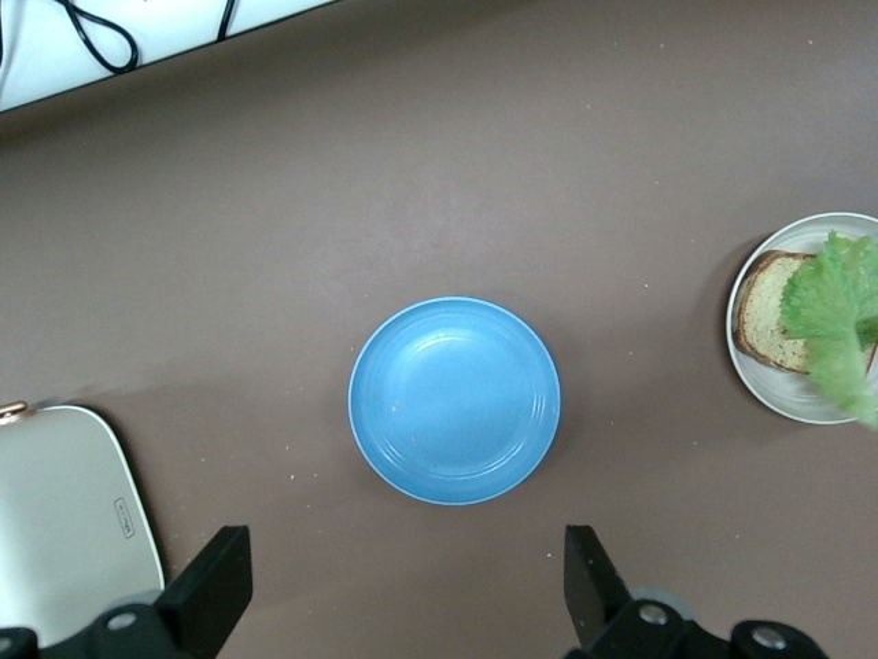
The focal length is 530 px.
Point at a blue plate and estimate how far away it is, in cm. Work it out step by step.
Location: (456, 391)
Edges: (349, 401), (560, 401)
Span in the image = 560 − 349 = 211 px
Physical span ≈ 20.0 cm
Distance = focal length × physical span ÷ span in the image = 530 × 20.0 ÷ 211 = 50.2 cm
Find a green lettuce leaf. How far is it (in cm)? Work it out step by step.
Location: (830, 295)
Edges: (829, 235), (829, 398)
Span in the image = 398 − 235 = 163 px
Physical span ≈ 14.4 cm
Distance = focal length × physical span ÷ span in the image = 530 × 14.4 ÷ 163 = 46.8 cm
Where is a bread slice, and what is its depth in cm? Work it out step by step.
Location: (757, 330)
Edges: (769, 364), (774, 250)
Span in the image = √((774 − 769)² + (364 − 250)²) = 114 px
Physical span ≈ 10.7 cm
Distance = focal length × physical span ÷ span in the image = 530 × 10.7 ÷ 114 = 49.7 cm
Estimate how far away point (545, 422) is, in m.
0.507
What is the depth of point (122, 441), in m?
0.526
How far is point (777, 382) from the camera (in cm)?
51.2
